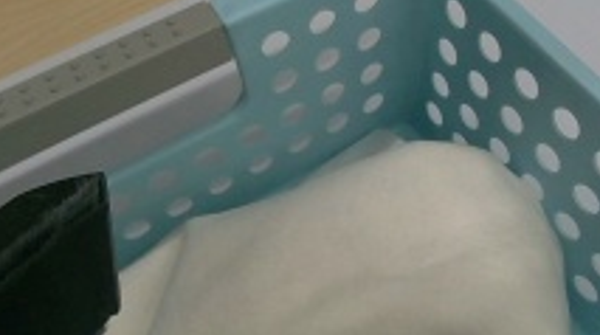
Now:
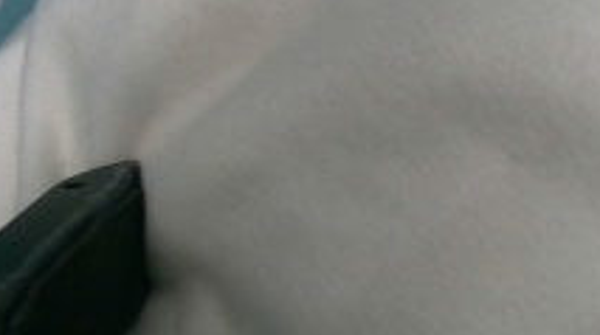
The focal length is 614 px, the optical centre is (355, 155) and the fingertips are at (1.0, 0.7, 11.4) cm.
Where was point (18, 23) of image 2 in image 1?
[184, 222]
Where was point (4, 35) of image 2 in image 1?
[177, 226]
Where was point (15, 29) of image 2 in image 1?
[180, 225]
